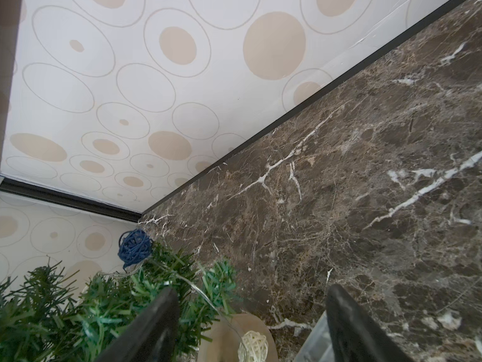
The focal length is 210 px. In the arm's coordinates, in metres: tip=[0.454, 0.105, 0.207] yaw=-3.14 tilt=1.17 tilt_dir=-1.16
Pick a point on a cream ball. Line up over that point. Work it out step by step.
Cream ball: at (253, 348)
Going straight down, the gripper lands at: (382, 308)
Offset right in the picture ~ -0.091 m
Offset up in the picture ~ -0.031 m
Picture right, in the arm's axes = (cos(yaw), sin(yaw)) = (cos(-3.14), sin(-3.14)) = (-1.000, -0.002)
Picture up, in the arm's axes = (-sin(yaw), cos(yaw)) = (0.002, -1.000)
Move = offset right * picture right + offset up * picture up = -0.091 * (-1.000, -0.002) + (-0.031) * (0.002, -1.000) = (0.091, 0.031) m
Goal = tip + move = (0.454, 0.105) + (0.091, 0.031) = (0.545, 0.136) m
Distance to move = sqrt(0.091**2 + 0.031**2) = 0.096 m
Lined up to begin with (within 0.02 m)? 0.096 >= 0.02, so no
